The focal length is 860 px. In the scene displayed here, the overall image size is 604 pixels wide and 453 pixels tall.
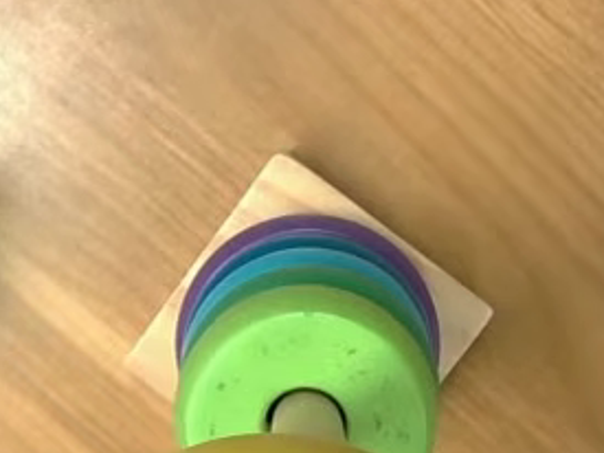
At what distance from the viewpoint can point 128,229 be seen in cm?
28.1

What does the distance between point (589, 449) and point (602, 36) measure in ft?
0.44

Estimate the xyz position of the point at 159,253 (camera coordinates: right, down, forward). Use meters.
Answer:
(-0.047, 0.009, 0.281)

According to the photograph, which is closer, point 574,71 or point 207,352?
point 207,352

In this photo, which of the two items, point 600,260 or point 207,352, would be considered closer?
point 207,352

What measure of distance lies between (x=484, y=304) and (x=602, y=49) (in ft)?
0.29

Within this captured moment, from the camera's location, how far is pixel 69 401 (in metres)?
0.28

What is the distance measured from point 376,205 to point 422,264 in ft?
0.10

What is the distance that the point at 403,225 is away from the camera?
28.1 cm

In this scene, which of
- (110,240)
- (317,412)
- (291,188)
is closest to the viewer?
(317,412)

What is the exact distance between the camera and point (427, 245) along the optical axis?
11.09 inches

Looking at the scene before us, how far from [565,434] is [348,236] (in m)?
0.11

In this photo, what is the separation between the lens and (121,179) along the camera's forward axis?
280 mm

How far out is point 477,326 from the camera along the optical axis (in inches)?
10.40

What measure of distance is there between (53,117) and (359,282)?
13.3cm

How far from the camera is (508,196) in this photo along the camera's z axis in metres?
0.28

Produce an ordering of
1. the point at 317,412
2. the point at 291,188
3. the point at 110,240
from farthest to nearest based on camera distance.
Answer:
the point at 110,240, the point at 291,188, the point at 317,412

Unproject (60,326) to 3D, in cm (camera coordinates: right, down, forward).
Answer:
(-8.1, 3.4, 28.2)

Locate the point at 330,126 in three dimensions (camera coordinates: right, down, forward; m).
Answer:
(0.009, -0.031, 0.279)

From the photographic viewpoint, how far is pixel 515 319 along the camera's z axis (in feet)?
0.93

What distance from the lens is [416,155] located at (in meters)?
0.28

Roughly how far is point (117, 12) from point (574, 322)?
0.586ft
